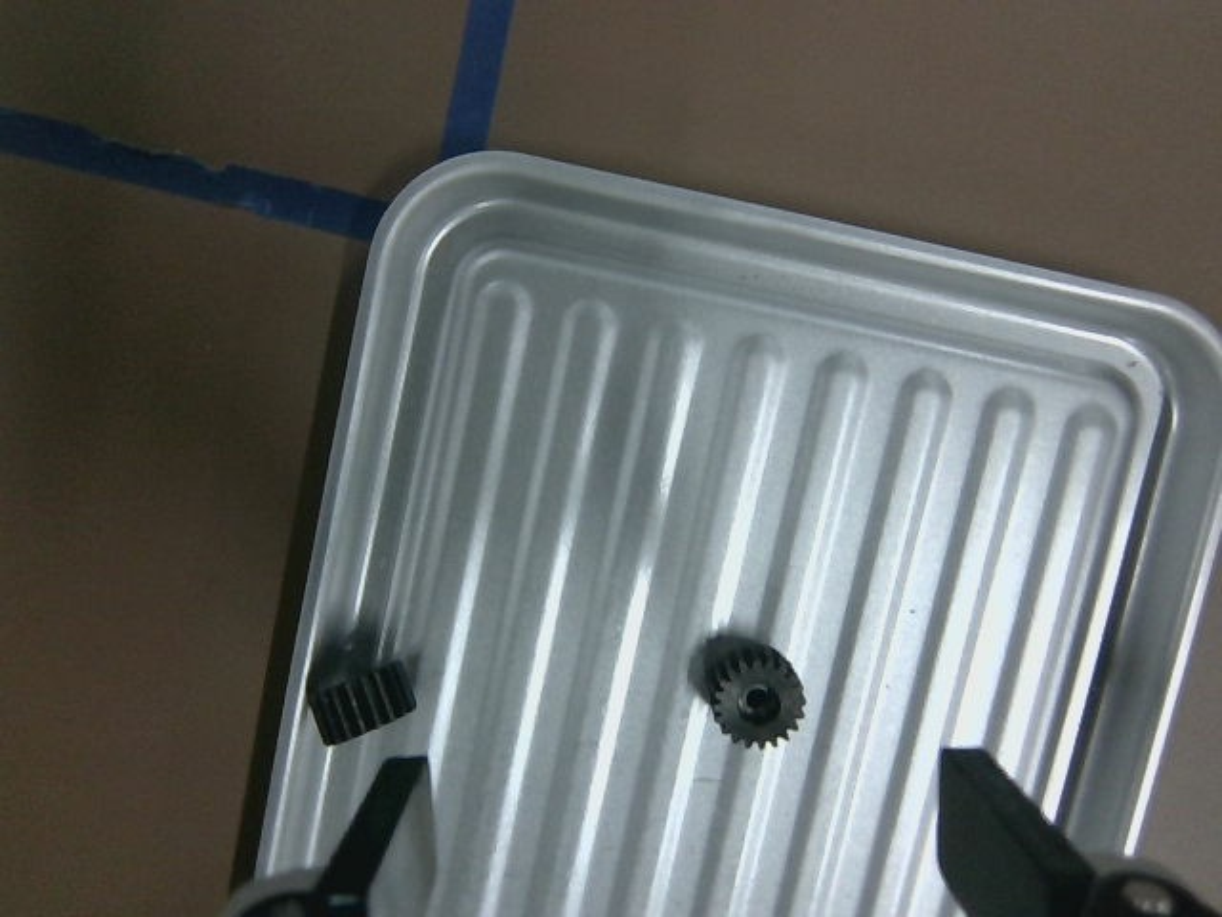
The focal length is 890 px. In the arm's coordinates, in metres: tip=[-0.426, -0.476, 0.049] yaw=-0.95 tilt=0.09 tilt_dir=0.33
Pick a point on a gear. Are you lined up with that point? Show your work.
Gear: at (757, 698)
Going straight down, the gripper lands at: (658, 688)
Gap right in the picture: about 0.023 m
Gap up in the picture: about 0.000 m
Picture right, in the arm's axes = (cos(yaw), sin(yaw)) = (cos(-0.95), sin(-0.95)) = (0.582, -0.813)
Picture up, in the arm's axes = (-sin(yaw), cos(yaw)) = (0.813, 0.582)
Move = gap right * picture right + gap up * picture up = 0.023 * (0.582, -0.813) + 0.000 * (0.813, 0.582) = (0.013, -0.019) m
Goal = tip + move = (-0.426, -0.476) + (0.013, -0.019) = (-0.413, -0.495) m
Distance to move = sqrt(0.013^2 + (-0.019)^2) = 0.023 m
Lined up (within 0.02 m)? 0.023 >= 0.02, so no
